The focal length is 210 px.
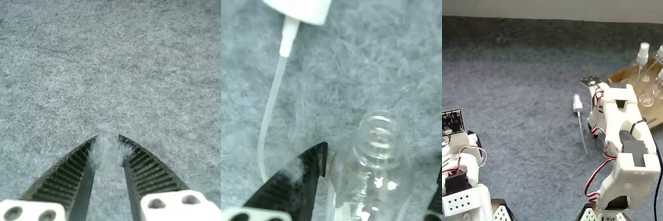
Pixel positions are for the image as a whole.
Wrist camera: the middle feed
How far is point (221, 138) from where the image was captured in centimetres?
13.3

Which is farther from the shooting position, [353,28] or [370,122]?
[370,122]

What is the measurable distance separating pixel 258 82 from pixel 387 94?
65 millimetres

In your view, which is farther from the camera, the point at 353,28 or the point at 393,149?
the point at 393,149

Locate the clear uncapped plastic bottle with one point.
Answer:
[377, 133]

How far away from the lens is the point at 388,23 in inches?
3.29

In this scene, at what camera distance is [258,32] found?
95 millimetres

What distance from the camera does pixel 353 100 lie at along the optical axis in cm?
10.4

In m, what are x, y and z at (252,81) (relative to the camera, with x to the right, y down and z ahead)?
(-0.040, -0.015, 0.108)

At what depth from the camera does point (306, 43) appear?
0.09 m

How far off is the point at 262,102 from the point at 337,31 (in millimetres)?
55

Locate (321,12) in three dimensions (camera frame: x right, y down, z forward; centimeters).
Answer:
(-0.3, -3.3, 7.0)

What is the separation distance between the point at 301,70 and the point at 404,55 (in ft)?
0.16

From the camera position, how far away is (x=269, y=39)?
0.10 meters

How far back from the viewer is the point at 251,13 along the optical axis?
0.299ft

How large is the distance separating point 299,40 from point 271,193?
6.6 cm

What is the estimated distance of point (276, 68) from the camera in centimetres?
10.2
